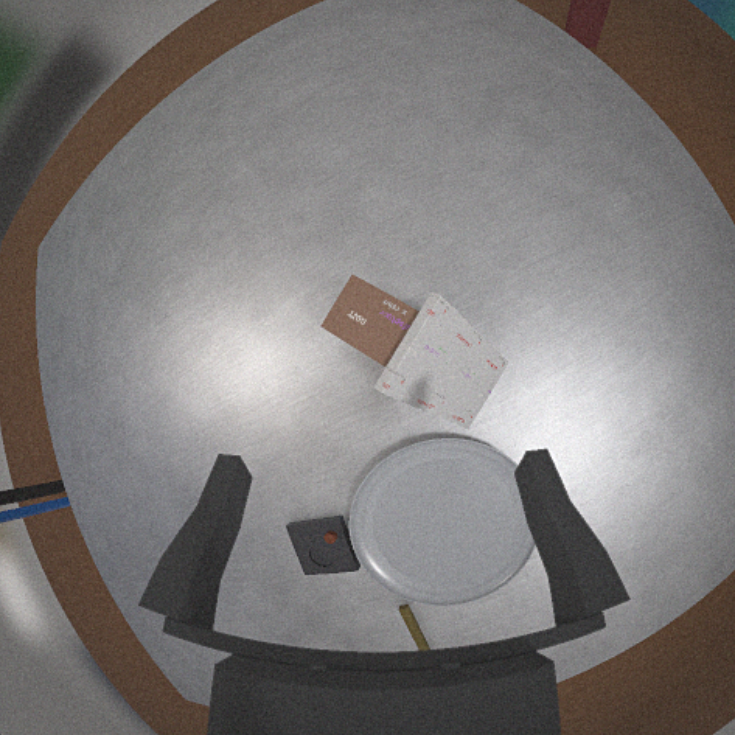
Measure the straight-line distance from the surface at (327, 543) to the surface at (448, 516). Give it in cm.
13

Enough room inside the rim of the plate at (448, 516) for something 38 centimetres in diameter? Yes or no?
No

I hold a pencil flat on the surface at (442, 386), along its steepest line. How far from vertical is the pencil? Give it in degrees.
35

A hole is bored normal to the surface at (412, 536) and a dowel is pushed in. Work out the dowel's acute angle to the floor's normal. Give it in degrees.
0

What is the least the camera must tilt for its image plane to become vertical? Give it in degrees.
76

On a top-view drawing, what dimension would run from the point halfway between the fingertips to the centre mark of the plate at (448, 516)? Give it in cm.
11

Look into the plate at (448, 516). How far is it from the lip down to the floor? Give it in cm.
1

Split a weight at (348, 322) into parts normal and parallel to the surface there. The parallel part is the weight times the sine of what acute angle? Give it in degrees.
0

